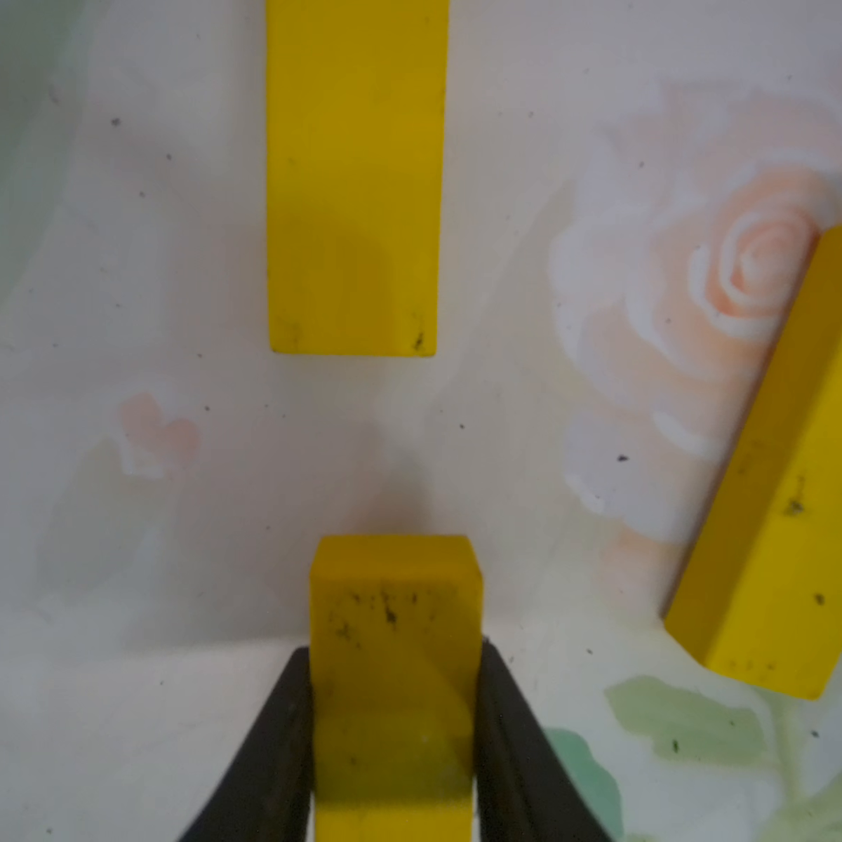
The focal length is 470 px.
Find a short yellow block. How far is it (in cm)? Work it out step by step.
Pixel: (396, 589)
Opposite edges: (313, 689), (476, 689)
Apparent span = 476 - 313 = 163 px
Real span ≈ 2.8 cm
Distance from the camera = focal length * real span / apparent span = 470 * 2.8 / 163 = 8.1 cm
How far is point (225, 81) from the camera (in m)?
0.089
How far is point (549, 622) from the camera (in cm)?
11.0
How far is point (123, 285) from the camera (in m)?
0.094
